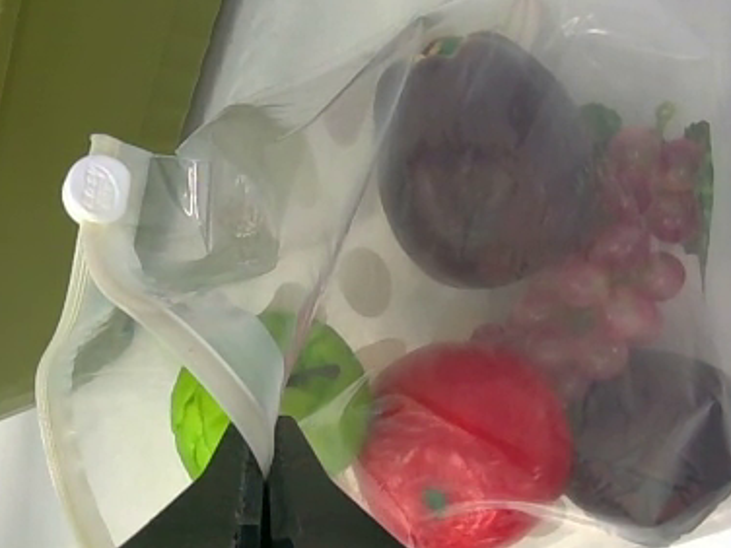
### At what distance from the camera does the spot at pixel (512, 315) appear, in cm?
approx. 28.1 cm

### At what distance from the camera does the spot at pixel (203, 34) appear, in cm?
approx. 36.8 cm

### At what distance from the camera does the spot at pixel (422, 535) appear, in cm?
approx. 23.8 cm

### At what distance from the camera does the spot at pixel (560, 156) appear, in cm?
approx. 30.5 cm

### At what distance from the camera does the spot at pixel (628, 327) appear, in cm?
approx. 29.1 cm

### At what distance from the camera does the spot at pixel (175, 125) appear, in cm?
approx. 37.8 cm

